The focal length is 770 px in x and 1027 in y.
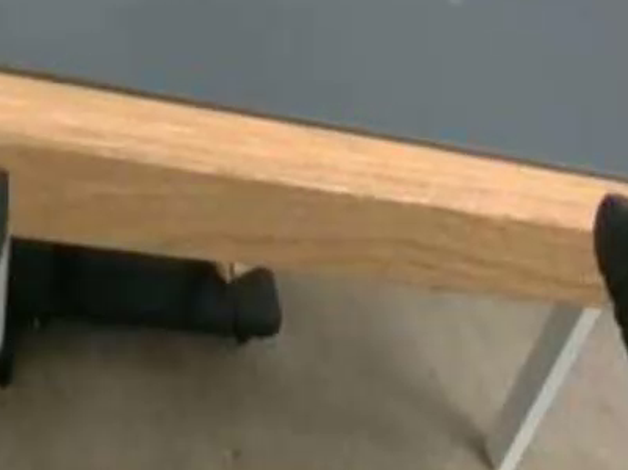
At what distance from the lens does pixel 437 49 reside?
0.262m

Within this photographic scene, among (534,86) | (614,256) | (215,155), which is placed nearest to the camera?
(614,256)

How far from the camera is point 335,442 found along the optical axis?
1.308m

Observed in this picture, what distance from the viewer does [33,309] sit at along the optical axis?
4.106 ft

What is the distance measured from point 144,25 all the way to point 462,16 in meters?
0.123

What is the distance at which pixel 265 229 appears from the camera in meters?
0.202

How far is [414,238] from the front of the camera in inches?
8.41

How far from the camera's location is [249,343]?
1.413 metres

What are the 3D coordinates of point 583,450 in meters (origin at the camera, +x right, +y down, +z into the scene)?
(0.498, 0.302, 1.482)

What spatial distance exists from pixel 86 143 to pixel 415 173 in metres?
0.089

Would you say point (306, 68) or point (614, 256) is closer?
point (614, 256)

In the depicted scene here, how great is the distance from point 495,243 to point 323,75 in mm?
62

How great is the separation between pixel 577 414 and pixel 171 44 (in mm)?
1468

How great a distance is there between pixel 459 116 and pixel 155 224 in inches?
3.83

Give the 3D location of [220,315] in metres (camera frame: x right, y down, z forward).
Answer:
(-0.172, 0.110, 1.370)

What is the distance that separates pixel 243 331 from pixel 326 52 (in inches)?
46.02

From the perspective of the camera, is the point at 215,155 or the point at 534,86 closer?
the point at 215,155

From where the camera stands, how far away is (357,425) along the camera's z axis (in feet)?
4.429

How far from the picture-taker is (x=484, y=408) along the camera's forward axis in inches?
57.79

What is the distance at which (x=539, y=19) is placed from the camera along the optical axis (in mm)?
306

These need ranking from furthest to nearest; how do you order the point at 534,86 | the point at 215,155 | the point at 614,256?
the point at 534,86 > the point at 215,155 > the point at 614,256

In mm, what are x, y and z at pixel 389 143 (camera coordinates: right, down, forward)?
(21, -19, 219)
